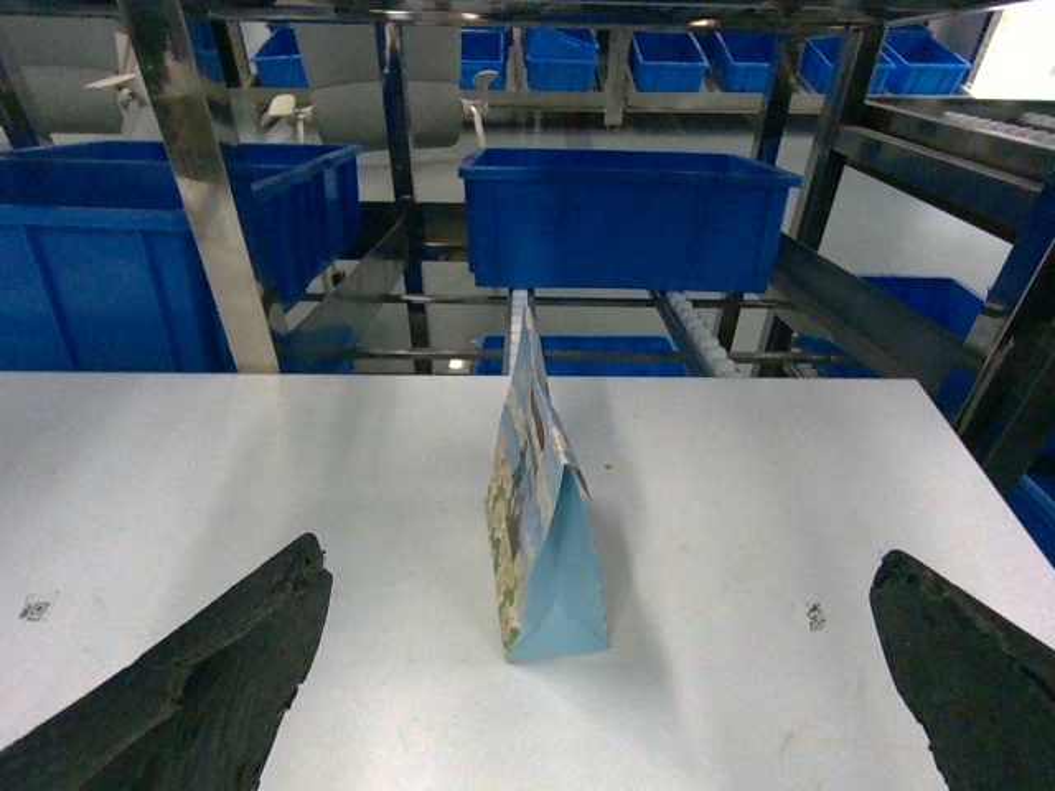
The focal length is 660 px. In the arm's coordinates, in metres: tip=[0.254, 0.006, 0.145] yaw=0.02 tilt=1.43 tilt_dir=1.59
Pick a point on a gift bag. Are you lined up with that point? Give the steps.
Gift bag: at (548, 569)
Going straight down, the gripper lands: below the picture
Offset right in the picture ≈ -0.009 m
Offset up in the picture ≈ 0.130 m
Picture right, in the arm's axes = (cos(yaw), sin(yaw)) = (cos(0.02), sin(0.02)) = (1.000, 0.020)
Picture up, in the arm's axes = (-sin(yaw), cos(yaw)) = (-0.020, 1.000)
Move = offset right × picture right + offset up × picture up = -0.009 × (1.000, 0.020) + 0.130 × (-0.020, 1.000) = (-0.012, 0.130) m
Target = tip + move = (0.254, 0.006) + (-0.012, 0.130) = (0.242, 0.136) m
Distance to move = √((-0.012)² + 0.130²) = 0.131 m
Lined up (within 0.02 m)? 0.131 ≥ 0.02, so no
